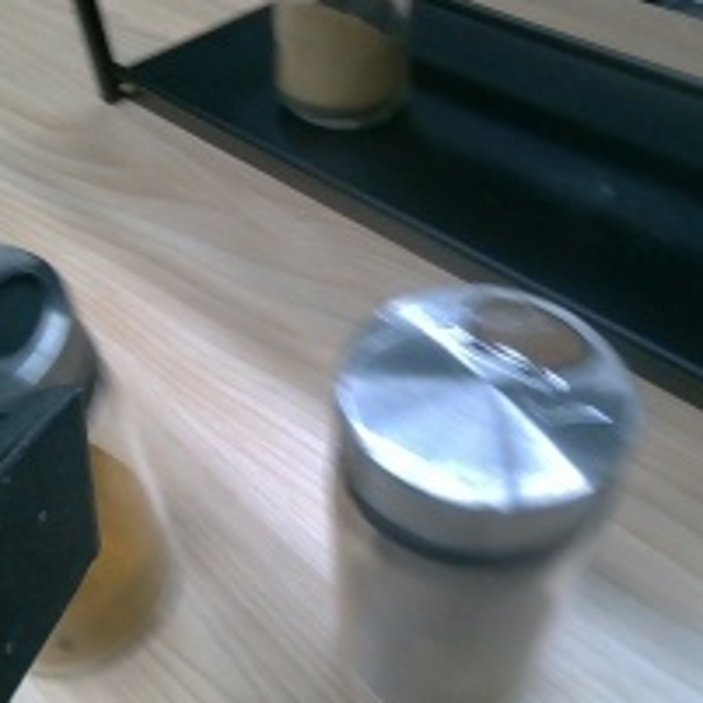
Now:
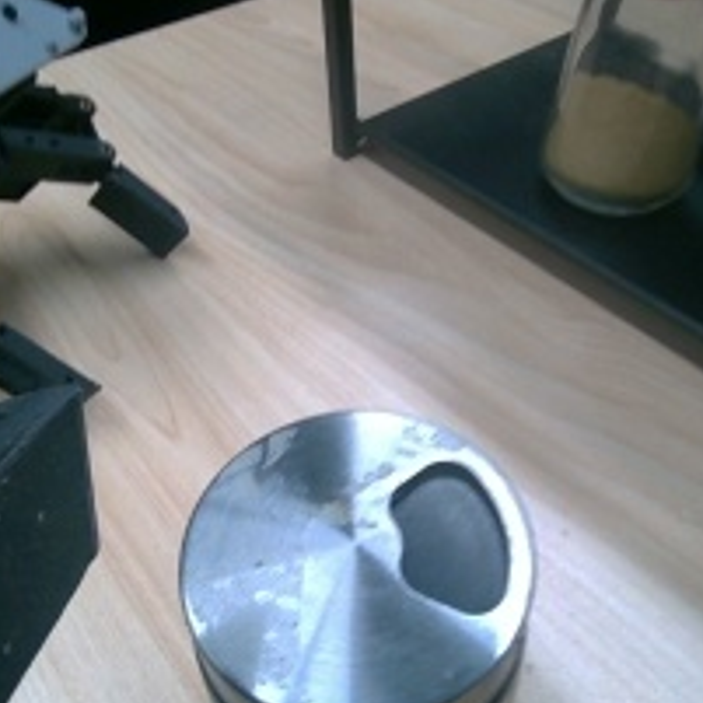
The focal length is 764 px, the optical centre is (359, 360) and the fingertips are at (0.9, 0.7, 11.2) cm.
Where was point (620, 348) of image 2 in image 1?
[344, 240]
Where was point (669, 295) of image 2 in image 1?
[381, 190]
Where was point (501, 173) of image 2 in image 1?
[247, 102]
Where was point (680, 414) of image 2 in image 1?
[389, 288]
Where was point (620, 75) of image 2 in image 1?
[319, 0]
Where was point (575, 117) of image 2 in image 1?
[289, 41]
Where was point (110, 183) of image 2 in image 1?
out of view
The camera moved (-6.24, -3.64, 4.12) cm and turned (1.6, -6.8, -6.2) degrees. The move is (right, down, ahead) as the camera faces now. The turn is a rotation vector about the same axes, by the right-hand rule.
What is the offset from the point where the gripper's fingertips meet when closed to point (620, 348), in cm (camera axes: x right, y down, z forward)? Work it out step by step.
Match in image 1: (344, 240)
Lens distortion: small
Corrected for the turn = (344, 240) rotated by (-1.6, 6.8, 6.2) degrees = (447, 265)
Shift in x = 447 - 620 = -173 px
Pixels from centre = 447 - 359 = 88 px
Depth = (focal length * move right - pixels from centre * move ahead) / shift = (764 * (-6.24) - 88 * 4.12) / (-173) = (-4767.36 - 362.56) / (-173) = -5129.92 / (-173) = 29.7 cm
Right of the camera = (x - centre x) * depth / focal length = (620 - 359) * 29.7 / 764 = 10.1 cm
Down from the camera = (y - centre y) * depth / focal length = (348 - 360) * 29.7 / 764 = -0.5 cm
From the fingertips = (right, down, depth) - fingertips = (10.1, -0.5, 29.7) - (0.9, 0.7, 11.2) = (9.2, -1.2, 18.5) cm
If I closed now, would that point be between the fingertips? no
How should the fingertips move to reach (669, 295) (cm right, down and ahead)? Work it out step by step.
Match in image 1: (381, 190)
Lens distortion: small
Corrected for the turn = (381, 190) rotated by (-1.6, 6.8, 6.2) degrees = (489, 219)
Shift in x = 489 - 669 = -180 px
Pixels from centre = 489 - 359 = 130 px
Depth = (focal length * move right - pixels from centre * move ahead) / shift = (764 * (-6.24) - 130 * 4.12) / (-180) = (-4767.36 - 535.6) / (-180) = -5302.96 / (-180) = 29.5 cm
Right of the camera = (x - centre x) * depth / focal length = (669 - 359) * 29.5 / 764 = 12.0 cm
Down from the camera = (y - centre y) * depth / focal length = (295 - 360) * 29.5 / 764 = -2.5 cm
From the fingertips = (right, down, depth) - fingertips = (12.0, -2.5, 29.5) - (0.9, 0.7, 11.2) = (11.1, -3.2, 18.3) cm
If I closed now, would that point be between the fingertips? no
